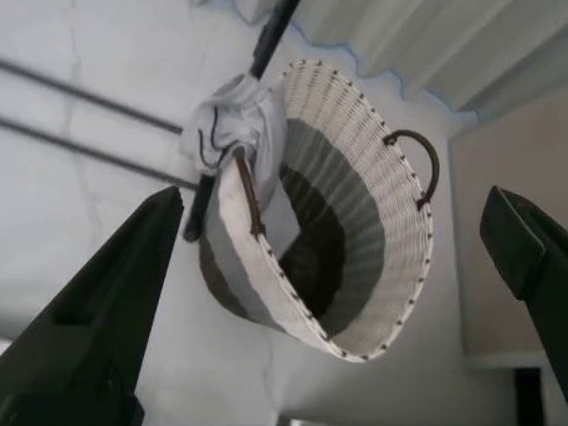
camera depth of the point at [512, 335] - 1.053 m
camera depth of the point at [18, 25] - 1.022 m
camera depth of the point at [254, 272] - 0.660 m
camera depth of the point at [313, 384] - 0.987 m
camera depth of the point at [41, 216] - 0.896 m
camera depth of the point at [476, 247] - 1.224 m
